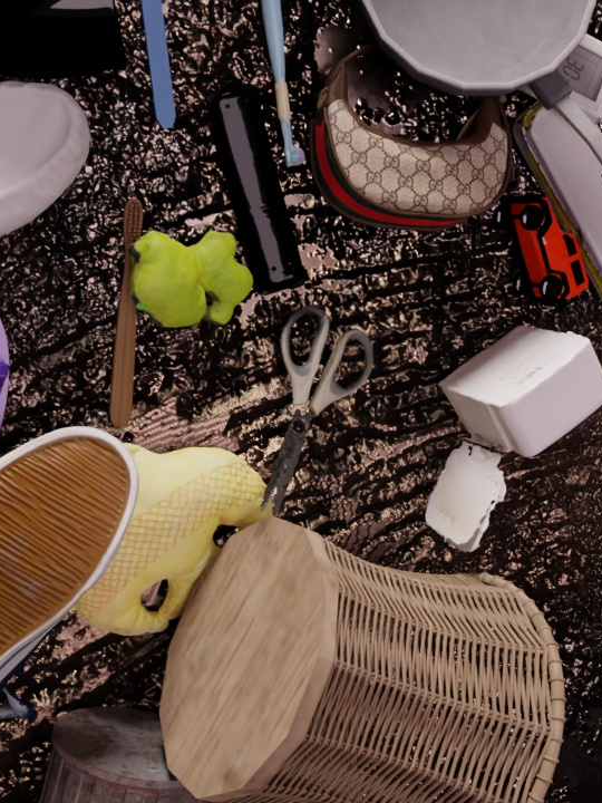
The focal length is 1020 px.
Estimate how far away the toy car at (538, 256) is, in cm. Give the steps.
Edge pixels: (525, 194), (561, 304)
Real size ≈ 9.4 cm
Size in pixels = √((561 − 525)² + (304 − 194)²) = 116 px
Distance = focal length × real size ÷ size in pixels = 1020 × 9.4 ÷ 116 = 82.7 cm
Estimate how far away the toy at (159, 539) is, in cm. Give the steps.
Edge pixels: (206, 447), (147, 634)
Real size ≈ 14.4 cm
Size in pixels = √((206 − 147)² + (634 − 447)²) = 196 px
Distance = focal length × real size ÷ size in pixels = 1020 × 14.4 ÷ 196 = 74.9 cm
